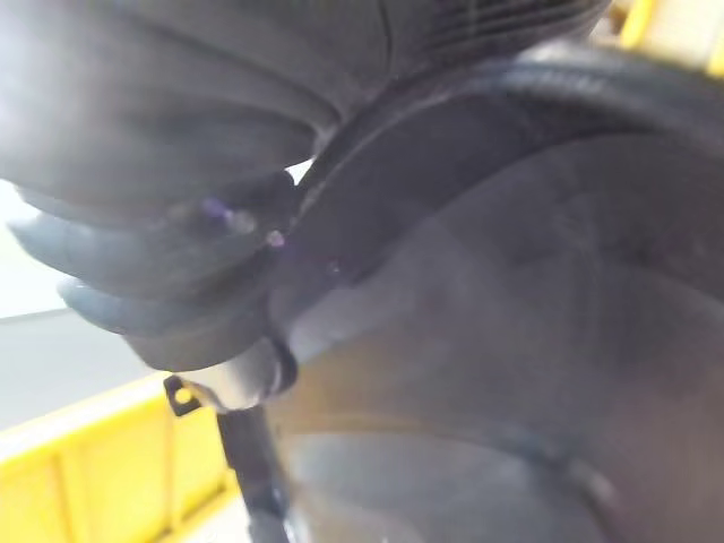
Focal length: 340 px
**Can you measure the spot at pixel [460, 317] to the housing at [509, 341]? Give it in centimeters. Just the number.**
1.7

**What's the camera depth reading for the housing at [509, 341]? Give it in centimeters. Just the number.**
11.0

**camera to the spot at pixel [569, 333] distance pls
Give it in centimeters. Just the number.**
10.1

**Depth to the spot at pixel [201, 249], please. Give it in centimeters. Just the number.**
6.5

